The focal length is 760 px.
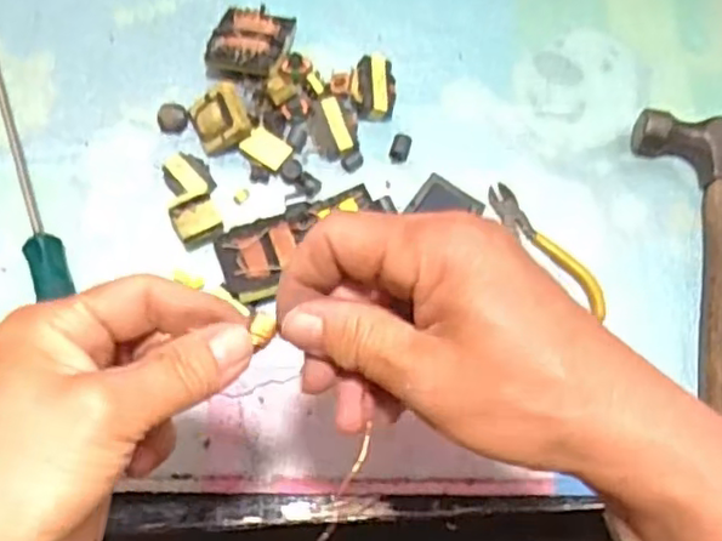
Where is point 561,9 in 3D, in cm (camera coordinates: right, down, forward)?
(14.4, -18.8, 55.5)

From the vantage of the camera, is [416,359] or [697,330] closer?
[416,359]

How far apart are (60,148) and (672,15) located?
439 mm

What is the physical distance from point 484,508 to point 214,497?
6.24 inches

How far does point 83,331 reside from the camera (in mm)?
248

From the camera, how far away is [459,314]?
23.0 cm

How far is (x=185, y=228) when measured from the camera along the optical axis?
46.9cm

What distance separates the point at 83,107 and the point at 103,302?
305 mm

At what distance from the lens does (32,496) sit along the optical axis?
0.208 meters

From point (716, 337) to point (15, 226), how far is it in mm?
440

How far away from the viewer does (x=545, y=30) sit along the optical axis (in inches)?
21.57

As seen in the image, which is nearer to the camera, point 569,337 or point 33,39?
point 569,337

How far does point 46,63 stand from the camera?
523 mm

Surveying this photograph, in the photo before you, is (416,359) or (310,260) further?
(310,260)

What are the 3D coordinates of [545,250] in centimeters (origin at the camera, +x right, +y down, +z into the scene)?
(11.6, -1.3, 48.6)

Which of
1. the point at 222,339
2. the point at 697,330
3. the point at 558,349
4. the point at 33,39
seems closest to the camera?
the point at 558,349

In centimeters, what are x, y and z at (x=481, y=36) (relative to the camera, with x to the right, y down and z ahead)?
(8.5, -16.5, 54.2)

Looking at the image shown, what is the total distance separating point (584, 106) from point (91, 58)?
34.4cm

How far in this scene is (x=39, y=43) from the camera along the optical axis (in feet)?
1.733

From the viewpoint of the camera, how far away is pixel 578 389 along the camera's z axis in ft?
0.723

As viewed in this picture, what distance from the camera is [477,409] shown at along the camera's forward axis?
0.227 m

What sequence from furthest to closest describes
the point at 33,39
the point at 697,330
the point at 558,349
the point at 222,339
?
1. the point at 33,39
2. the point at 697,330
3. the point at 222,339
4. the point at 558,349
